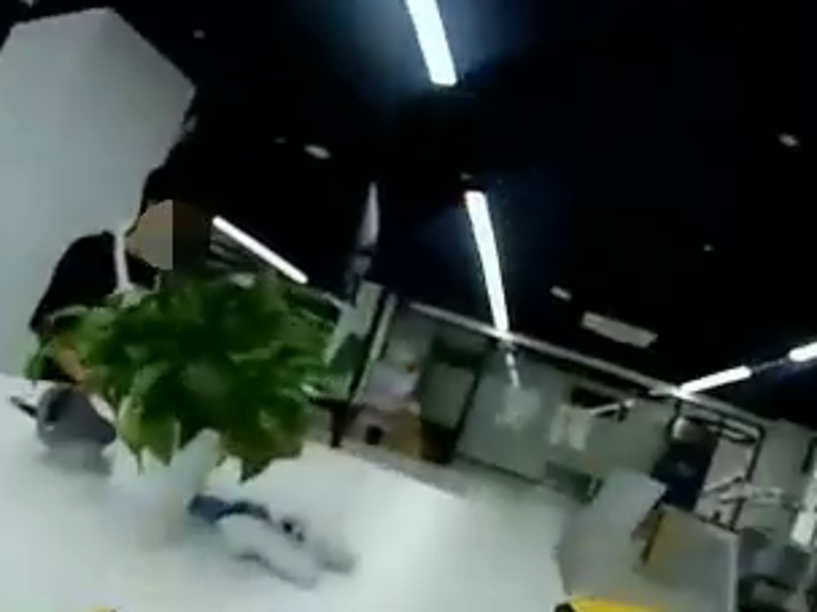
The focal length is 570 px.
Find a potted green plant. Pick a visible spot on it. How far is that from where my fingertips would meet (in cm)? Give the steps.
Where the fingertips would meet: at (320, 567), depth ≈ 12.4 cm
Potted green plant: at (208, 362), depth ≈ 65.6 cm
Ahead = object depth - fingertip depth = 65.6 - 12.4 = 53.2 cm
Right of the fingertips ≈ -14.0 cm
Down from the fingertips ≈ -3.2 cm
Total distance = √(ahead² + right² + down²) = √(53.2² + (-14.0)² + (-3.2)²) = 55.1 cm
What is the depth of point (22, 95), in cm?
289.4
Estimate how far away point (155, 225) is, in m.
1.461
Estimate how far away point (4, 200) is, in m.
2.738
